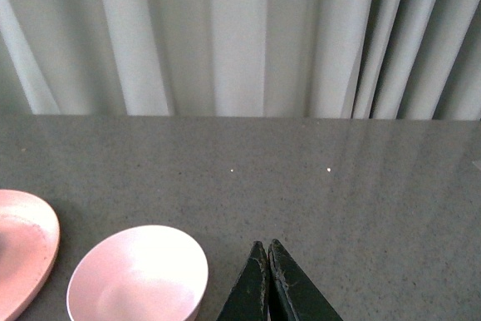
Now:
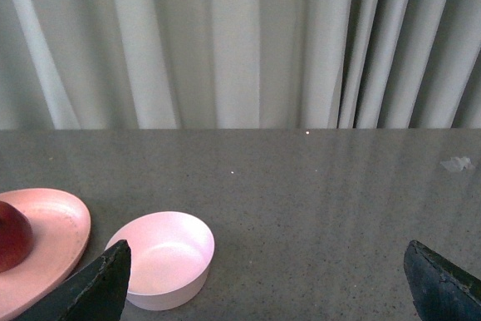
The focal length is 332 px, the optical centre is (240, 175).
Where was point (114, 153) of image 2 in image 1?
[97, 144]
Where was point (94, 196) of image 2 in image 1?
[69, 198]
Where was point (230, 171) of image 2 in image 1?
[229, 169]
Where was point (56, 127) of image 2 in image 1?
[32, 112]
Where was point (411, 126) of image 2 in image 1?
[436, 117]
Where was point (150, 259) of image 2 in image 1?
[130, 286]
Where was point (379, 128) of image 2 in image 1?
[399, 119]
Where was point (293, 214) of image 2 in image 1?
[303, 226]
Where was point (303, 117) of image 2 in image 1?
[313, 104]
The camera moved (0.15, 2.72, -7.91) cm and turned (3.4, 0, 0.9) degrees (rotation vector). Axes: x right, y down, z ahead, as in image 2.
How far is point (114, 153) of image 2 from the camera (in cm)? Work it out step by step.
In image 1: (97, 144)
Lens distortion: small
Corrected for the turn = (97, 144) rotated by (-3.4, 0, -0.9) degrees = (97, 166)
Disparity in x = 97 - 114 = -17 px
Pixels from centre = 97 - 240 = -143 px
Depth = (focal length * move right - pixels from centre * move ahead) / disparity = (332 * 0.15 - (-143) * (-7.91)) / (-17) = (49.8 - 1131.13) / (-17) = -1081.33 / (-17) = 63.6 cm
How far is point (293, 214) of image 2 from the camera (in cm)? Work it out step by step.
In image 1: (303, 226)
Lens distortion: small
Corrected for the turn = (303, 226) rotated by (-3.4, 0, -0.9) degrees = (305, 245)
Disparity in y = 245 - 214 = 31 px
Pixels from centre = 245 - 175 = 70 px
Depth = (focal length * move down - pixels from centre * move ahead) / disparity = (332 * 2.72 - 70 * (-7.91)) / 31 = (903.04 - (-553.7)) / 31 = 1456.74 / 31 = 47.0 cm
